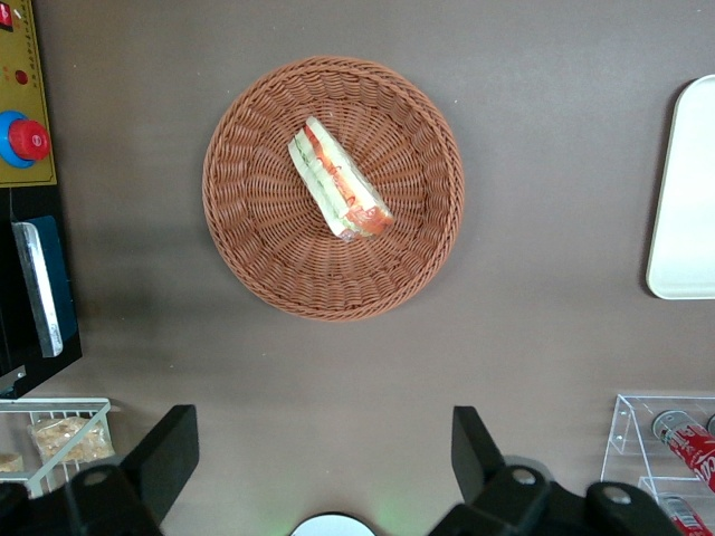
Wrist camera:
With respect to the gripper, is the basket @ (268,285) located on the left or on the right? Going by the photo, left.
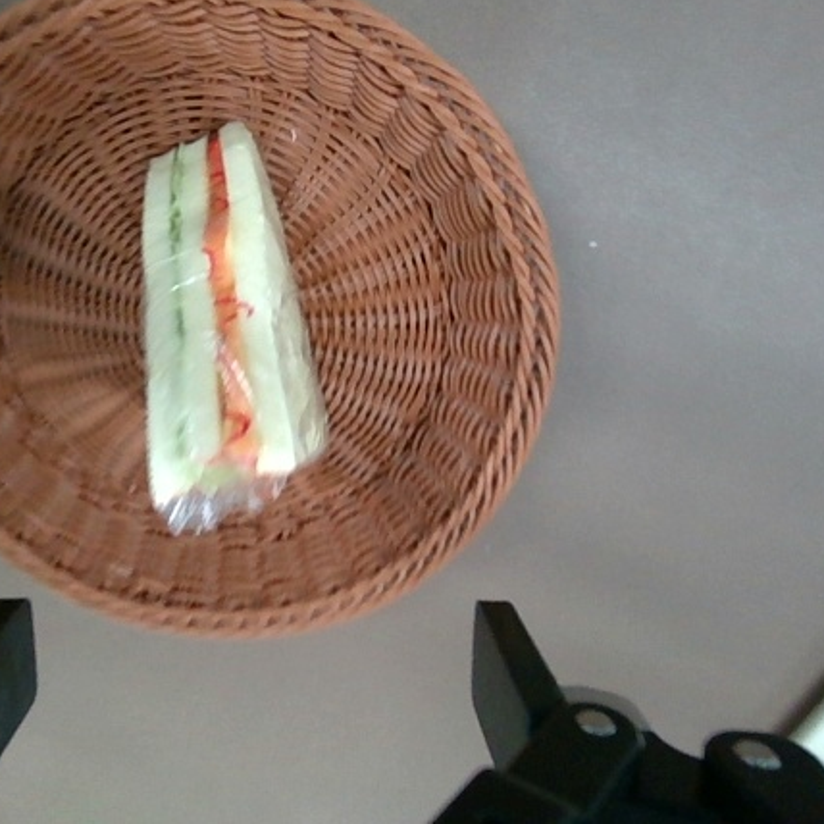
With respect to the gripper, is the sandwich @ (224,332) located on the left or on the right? Going by the photo, left.
